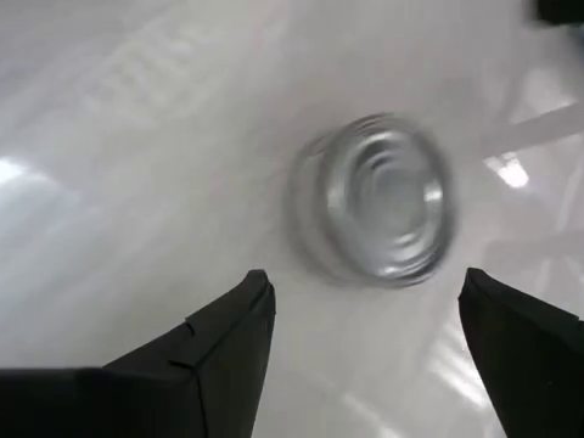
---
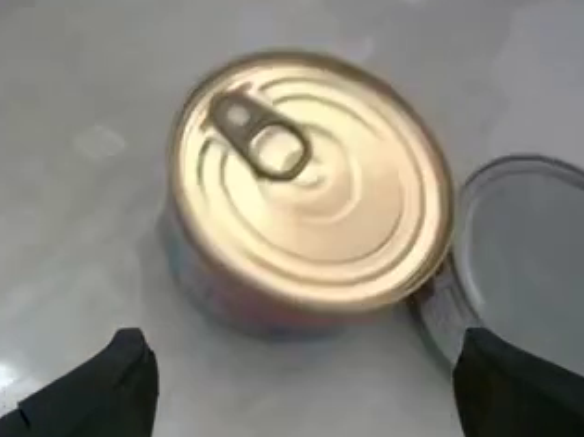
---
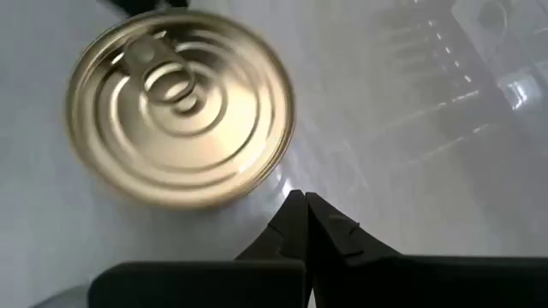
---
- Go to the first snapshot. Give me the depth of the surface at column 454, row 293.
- approx. 23.6 cm
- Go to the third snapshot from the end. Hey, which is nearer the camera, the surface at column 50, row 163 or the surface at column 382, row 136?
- the surface at column 50, row 163
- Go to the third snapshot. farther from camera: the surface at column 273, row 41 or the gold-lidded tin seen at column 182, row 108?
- the surface at column 273, row 41
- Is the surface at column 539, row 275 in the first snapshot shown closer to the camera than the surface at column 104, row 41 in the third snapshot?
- no
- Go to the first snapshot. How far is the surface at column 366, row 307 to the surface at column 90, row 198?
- approx. 13.7 cm
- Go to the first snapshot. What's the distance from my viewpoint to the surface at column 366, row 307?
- approx. 20.6 cm
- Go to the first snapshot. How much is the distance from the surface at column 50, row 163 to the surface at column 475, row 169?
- approx. 23.7 cm
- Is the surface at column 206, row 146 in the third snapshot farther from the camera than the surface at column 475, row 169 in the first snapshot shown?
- no
